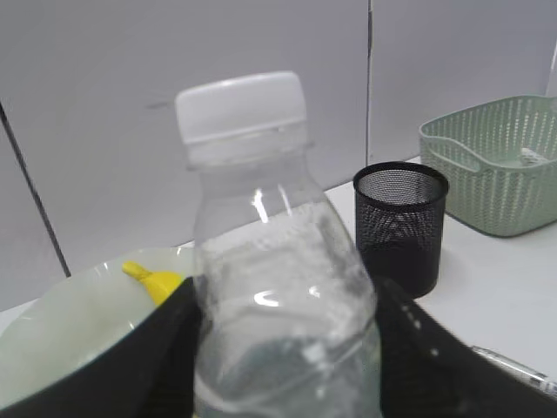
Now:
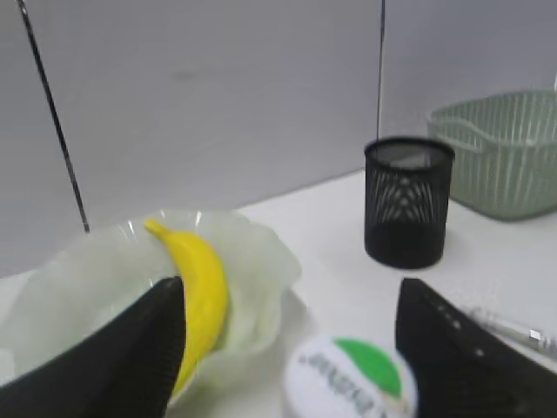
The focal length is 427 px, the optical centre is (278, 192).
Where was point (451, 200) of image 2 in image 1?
[447, 217]
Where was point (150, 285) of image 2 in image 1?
[131, 328]
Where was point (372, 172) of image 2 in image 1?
[361, 204]
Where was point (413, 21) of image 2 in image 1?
[403, 25]
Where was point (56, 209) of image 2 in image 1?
[29, 247]
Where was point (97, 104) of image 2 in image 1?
[66, 137]
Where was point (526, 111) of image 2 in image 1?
[521, 116]
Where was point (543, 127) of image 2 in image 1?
[540, 134]
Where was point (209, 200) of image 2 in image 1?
[193, 225]
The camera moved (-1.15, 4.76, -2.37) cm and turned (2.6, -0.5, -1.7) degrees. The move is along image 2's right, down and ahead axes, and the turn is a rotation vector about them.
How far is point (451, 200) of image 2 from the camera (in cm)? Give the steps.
In image 1: (447, 217)
Lens distortion: small
Corrected for the turn = (447, 217) rotated by (-2.6, 0.5, 1.7) degrees = (451, 242)
Parallax in y = 242 - 200 = 42 px
Pixels from centre = 242 - 192 = 50 px
Depth = (focal length * move down - pixels from centre * move ahead) / parallax = (427 * 4.76 - 50 * (-2.37)) / 42 = (2032.52 - (-118.5)) / 42 = 2151.02 / 42 = 51.2 cm
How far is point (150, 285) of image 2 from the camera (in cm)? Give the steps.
In image 1: (131, 328)
Lens distortion: small
Corrected for the turn = (131, 328) rotated by (-2.6, 0.5, 1.7) degrees = (129, 345)
Parallax in y = 345 - 285 = 60 px
Pixels from centre = 345 - 192 = 153 px
Depth = (focal length * move down - pixels from centre * move ahead) / parallax = (427 * 4.76 - 153 * (-2.37)) / 60 = (2032.52 - (-362.61)) / 60 = 2395.13 / 60 = 39.9 cm
